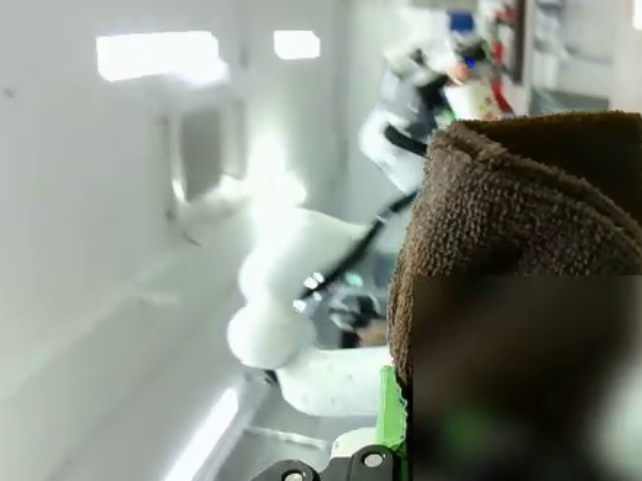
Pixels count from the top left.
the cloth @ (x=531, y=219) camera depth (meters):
0.10
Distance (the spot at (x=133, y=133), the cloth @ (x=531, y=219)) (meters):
2.37
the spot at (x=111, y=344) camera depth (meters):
2.19
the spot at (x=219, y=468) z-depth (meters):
3.19
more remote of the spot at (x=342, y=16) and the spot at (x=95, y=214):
spot at (x=342, y=16)
